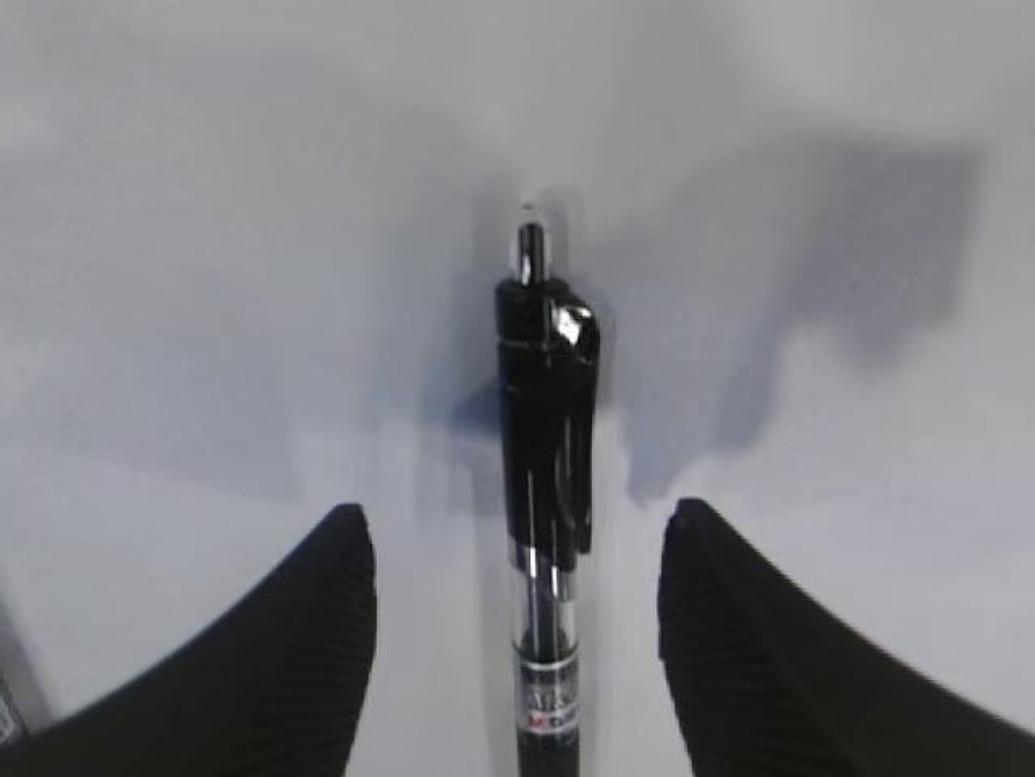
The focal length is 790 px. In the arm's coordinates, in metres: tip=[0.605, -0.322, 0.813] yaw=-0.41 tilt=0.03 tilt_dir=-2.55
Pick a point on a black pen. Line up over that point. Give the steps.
Black pen: pixel (547, 486)
Spot straight below the gripper: (513, 499)
Offset right in the image ≈ 0.005 m
Offset up in the image ≈ 0.003 m
Image right, in the arm's axes = (cos(yaw), sin(yaw)) = (cos(-0.41), sin(-0.41)) = (0.917, -0.399)
Image up, in the arm's axes = (-sin(yaw), cos(yaw)) = (0.399, 0.917)
Move = offset right · image right + offset up · image up = 0.005 · (0.917, -0.399) + 0.003 · (0.399, 0.917) = (0.006, 0.001) m
Target = tip + move = (0.605, -0.322) + (0.006, 0.001) = (0.611, -0.321) m
Length of the move = √(0.006² + 0.001²) = 0.006 m
Lined up before moving (within 0.02 m)? 0.006 < 0.02, so yes
